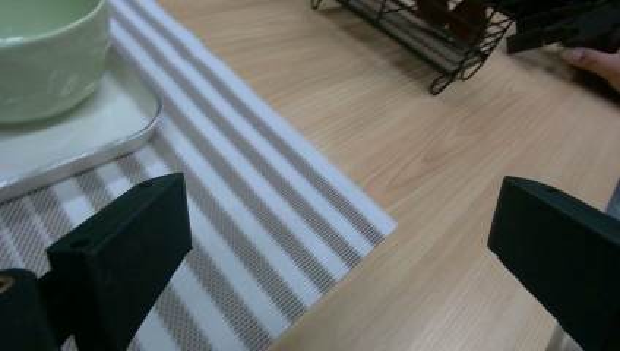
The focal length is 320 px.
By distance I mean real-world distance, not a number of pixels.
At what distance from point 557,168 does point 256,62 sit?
29.0 centimetres

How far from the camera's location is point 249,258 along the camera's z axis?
17.3 cm

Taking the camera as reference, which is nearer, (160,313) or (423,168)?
(160,313)

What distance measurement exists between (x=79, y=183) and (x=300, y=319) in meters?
0.145

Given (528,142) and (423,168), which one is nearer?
(423,168)

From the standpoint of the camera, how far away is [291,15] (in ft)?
1.200

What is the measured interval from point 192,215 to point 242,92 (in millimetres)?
120

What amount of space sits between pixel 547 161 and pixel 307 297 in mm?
261

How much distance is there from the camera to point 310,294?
0.547 ft

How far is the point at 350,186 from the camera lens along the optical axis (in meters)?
0.219

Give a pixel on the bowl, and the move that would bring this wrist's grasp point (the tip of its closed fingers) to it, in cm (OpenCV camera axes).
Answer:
(44, 59), offset (-14.3, -6.6, 4.5)

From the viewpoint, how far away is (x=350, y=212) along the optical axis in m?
0.205

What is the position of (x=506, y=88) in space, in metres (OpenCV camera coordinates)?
(0.226, -0.101, 0.362)

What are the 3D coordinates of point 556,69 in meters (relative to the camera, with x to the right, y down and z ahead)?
(0.334, -0.145, 0.427)

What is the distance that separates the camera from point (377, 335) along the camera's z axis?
161 millimetres

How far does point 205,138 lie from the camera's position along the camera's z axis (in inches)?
8.64

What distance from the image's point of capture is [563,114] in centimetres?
35.0

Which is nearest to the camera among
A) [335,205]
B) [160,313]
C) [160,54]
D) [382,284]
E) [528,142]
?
[160,313]
